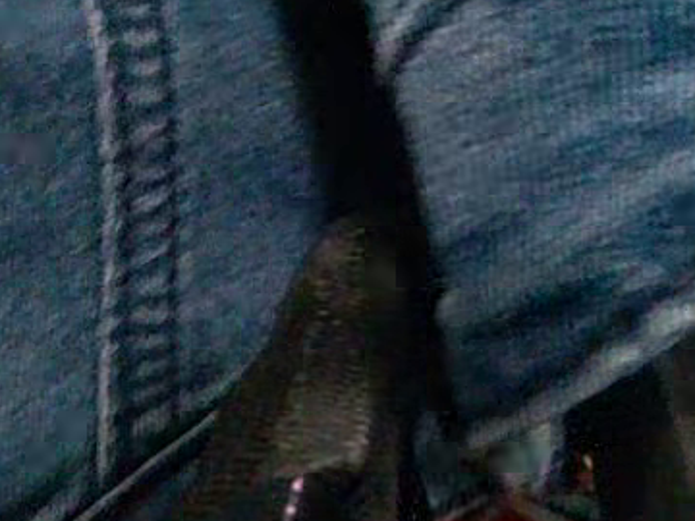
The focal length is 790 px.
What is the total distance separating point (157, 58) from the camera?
96mm

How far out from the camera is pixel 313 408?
0.211ft

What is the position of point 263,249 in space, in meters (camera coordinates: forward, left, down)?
(0.100, 0.010, -0.001)

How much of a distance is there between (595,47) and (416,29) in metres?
0.018

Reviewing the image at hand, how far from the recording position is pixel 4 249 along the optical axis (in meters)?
0.094

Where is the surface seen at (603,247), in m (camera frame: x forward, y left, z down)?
(0.061, -0.021, -0.001)

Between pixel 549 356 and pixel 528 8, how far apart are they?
3.0cm

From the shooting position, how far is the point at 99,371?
97 mm

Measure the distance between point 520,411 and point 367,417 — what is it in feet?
0.045

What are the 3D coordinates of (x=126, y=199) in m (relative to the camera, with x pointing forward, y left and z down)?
(0.096, 0.026, -0.007)

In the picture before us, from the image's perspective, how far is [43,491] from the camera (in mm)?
96

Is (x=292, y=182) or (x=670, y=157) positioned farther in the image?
(x=292, y=182)

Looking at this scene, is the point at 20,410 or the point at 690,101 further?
the point at 20,410

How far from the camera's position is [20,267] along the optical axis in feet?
0.311

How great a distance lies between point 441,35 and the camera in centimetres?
7.0

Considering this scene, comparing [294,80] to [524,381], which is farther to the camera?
[294,80]

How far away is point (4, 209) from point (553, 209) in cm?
6.4

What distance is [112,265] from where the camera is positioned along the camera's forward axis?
97 mm

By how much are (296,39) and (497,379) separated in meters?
0.056

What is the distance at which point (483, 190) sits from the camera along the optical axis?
67 mm
